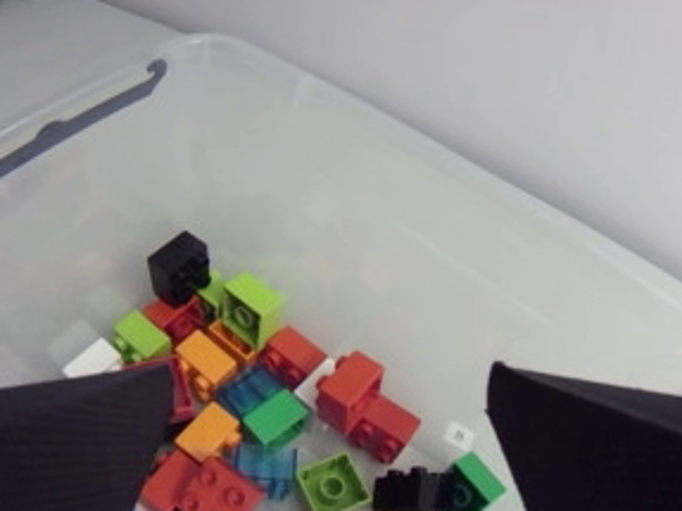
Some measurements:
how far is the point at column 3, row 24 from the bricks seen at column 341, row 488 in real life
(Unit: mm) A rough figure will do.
The distance is about 693 millimeters.
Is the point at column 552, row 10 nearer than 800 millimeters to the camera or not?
Yes.
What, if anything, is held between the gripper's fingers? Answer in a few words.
Nothing
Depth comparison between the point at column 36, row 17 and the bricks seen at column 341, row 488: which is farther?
The point at column 36, row 17 is deeper.
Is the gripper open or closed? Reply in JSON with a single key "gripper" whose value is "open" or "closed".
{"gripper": "open"}
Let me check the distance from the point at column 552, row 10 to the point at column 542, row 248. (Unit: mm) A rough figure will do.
289 millimeters
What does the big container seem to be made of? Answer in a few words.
Translucent plastic
